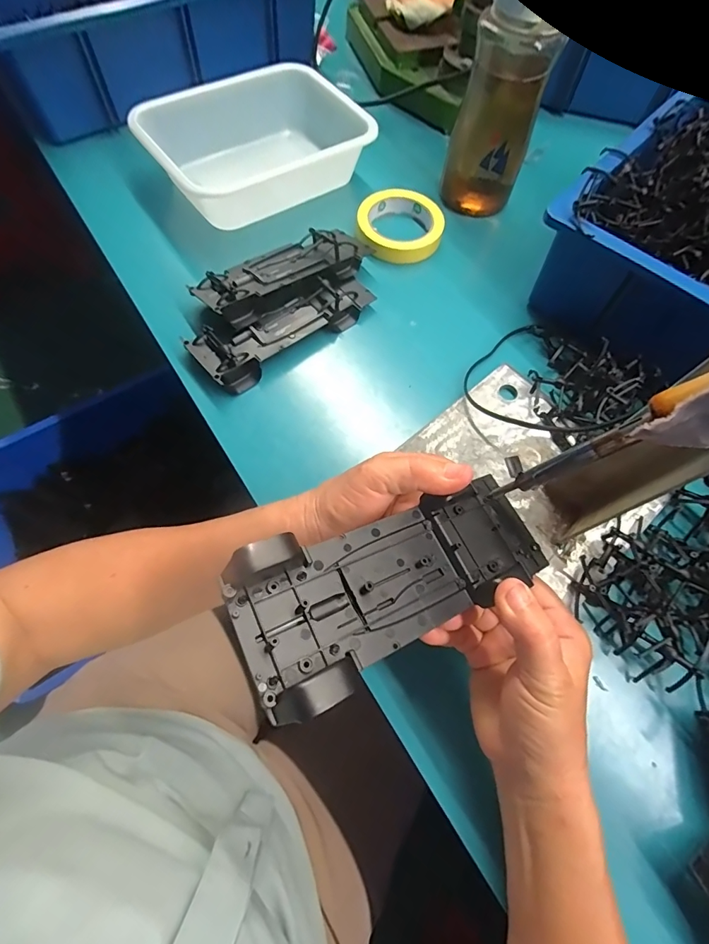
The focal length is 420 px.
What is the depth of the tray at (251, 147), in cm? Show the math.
Edges: (169, 178), (372, 116)
Real size ≈ 25.7 cm
Size in the image = √((372 − 169)² + (178 − 116)²) = 212 px
Depth = focal length × real size / size in the image = 420 × 25.7 / 212 = 50.9 cm
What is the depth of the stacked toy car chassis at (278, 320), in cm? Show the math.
Edges: (191, 354), (363, 249)
Real size ≈ 20.7 cm
Size in the image = √((363 − 191)² + (354 − 249)²) = 202 px
Depth = focal length × real size / size in the image = 420 × 20.7 / 202 = 43.0 cm
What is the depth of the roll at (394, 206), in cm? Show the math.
Edges: (355, 226), (445, 226)
Real size ≈ 10.8 cm
Size in the image = 445 − 355 = 90 px
Depth = focal length × real size / size in the image = 420 × 10.8 / 90 = 50.4 cm
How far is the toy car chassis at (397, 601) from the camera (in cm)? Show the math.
Edges: (239, 649), (537, 543)
Real size ≈ 17.8 cm
Size in the image = √((537 − 239)² + (649 − 543)²) = 316 px
Depth = focal length × real size / size in the image = 420 × 17.8 / 316 = 23.7 cm
